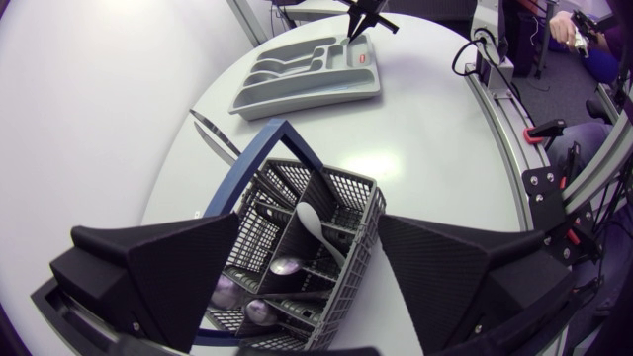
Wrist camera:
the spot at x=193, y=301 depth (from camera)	0.061 meters
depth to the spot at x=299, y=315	0.186 meters
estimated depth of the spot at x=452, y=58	0.435 meters
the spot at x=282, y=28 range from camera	1.431 meters
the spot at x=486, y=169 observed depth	0.279 meters
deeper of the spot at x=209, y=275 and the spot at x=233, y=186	The spot at x=233, y=186
